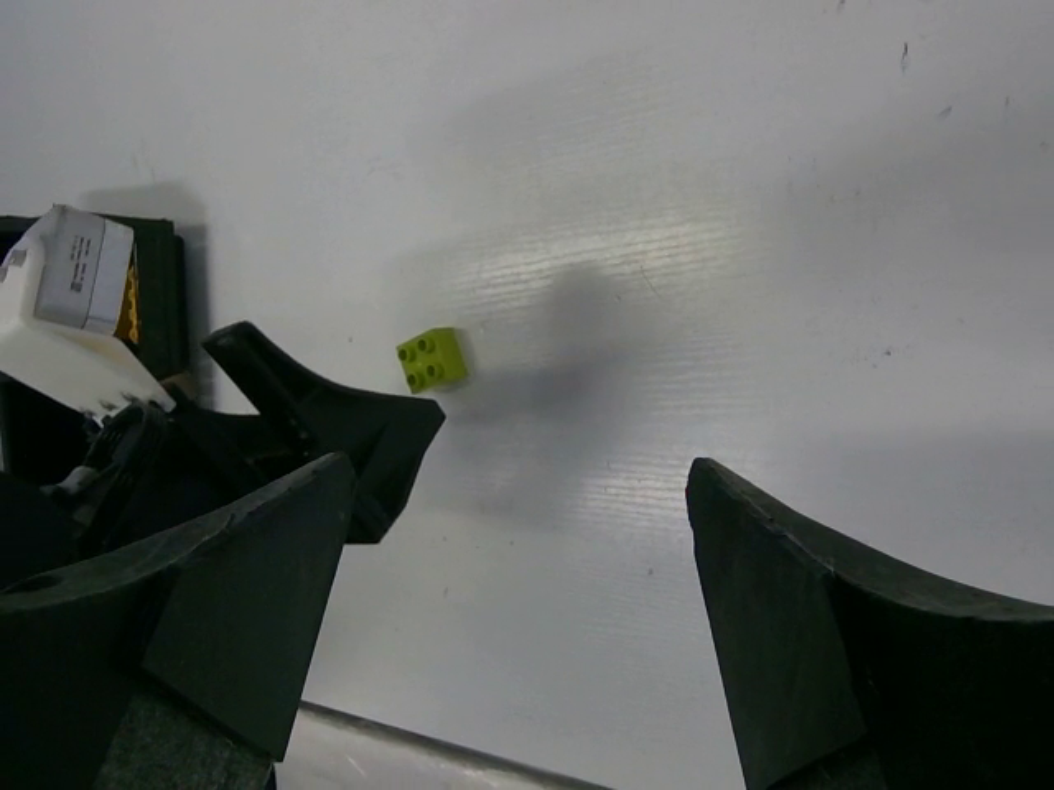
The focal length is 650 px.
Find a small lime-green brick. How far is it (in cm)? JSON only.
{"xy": [430, 357], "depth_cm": 38.2}
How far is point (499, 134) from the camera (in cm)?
36.1
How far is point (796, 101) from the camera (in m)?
0.285
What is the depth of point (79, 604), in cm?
6.6
